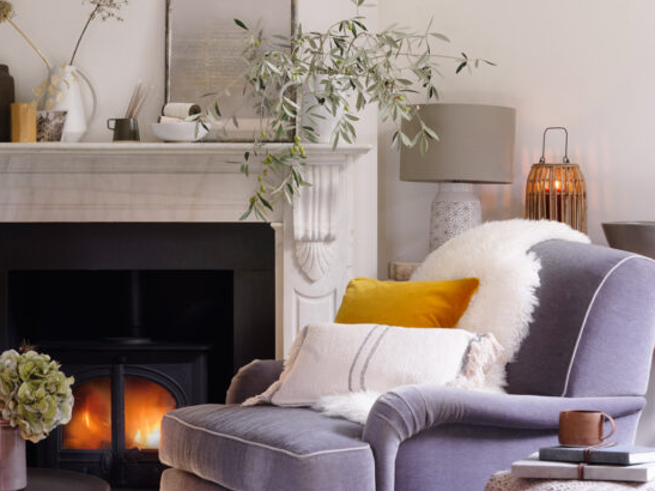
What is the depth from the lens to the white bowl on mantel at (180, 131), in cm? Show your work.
Opposite edges: (152, 131), (208, 131)
Actual size across the line of sight ≈ 19.3 cm
Apparent size = 208 − 152 = 56 px
Focal length ≈ 1130 px
Depth = focal length × actual size / apparent size = 1130 × 19.3 / 56 = 389.4 cm
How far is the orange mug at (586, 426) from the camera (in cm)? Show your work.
Opposite edges: (558, 428), (615, 428)
Actual size across the line of sight ≈ 12.1 cm
Apparent size = 615 − 558 = 57 px
Depth = focal length × actual size / apparent size = 1130 × 12.1 / 57 = 239.9 cm
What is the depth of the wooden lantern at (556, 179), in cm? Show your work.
Opposite edges: (556, 126), (556, 221)
Actual size across the line of sight ≈ 33.6 cm
Apparent size = 221 − 126 = 95 px
Depth = focal length × actual size / apparent size = 1130 × 33.6 / 95 = 399.7 cm
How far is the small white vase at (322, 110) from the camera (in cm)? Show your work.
Opposite edges: (323, 77), (323, 144)
Actual size across the line of sight ≈ 23.1 cm
Apparent size = 144 − 77 = 67 px
Depth = focal length × actual size / apparent size = 1130 × 23.1 / 67 = 389.6 cm
